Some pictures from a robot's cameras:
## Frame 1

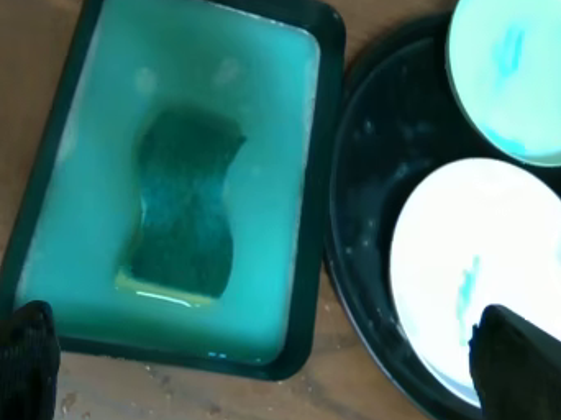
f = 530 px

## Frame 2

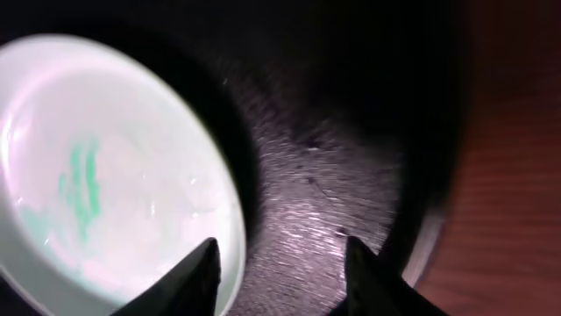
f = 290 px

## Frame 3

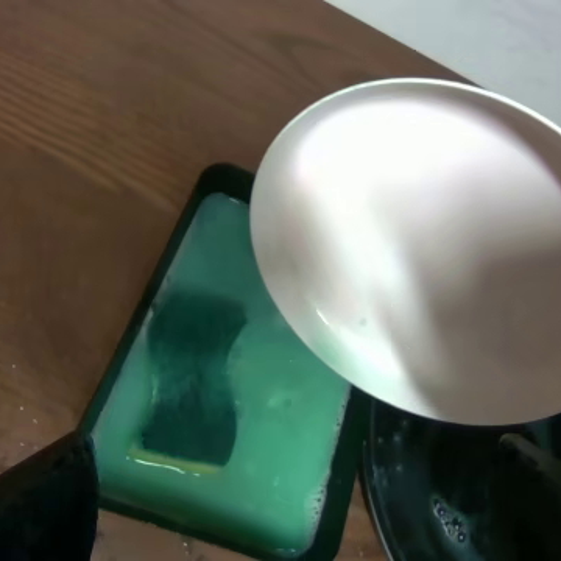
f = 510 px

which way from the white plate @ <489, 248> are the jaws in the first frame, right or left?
Left
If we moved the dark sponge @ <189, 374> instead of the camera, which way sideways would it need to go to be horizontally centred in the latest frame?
Right
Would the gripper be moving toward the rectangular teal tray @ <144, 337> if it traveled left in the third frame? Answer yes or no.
Yes
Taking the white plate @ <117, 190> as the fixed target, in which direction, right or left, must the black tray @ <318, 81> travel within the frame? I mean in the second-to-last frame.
Left
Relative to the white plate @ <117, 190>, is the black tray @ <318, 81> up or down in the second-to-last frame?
Up
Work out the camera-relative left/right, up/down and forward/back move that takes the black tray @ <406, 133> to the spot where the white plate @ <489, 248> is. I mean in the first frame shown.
Right by 6 centimeters, down by 9 centimeters and back by 1 centimeter
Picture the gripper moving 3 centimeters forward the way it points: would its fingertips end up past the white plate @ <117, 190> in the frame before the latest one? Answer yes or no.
No
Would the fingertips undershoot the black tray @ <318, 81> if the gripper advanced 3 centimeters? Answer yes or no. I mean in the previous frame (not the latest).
Yes
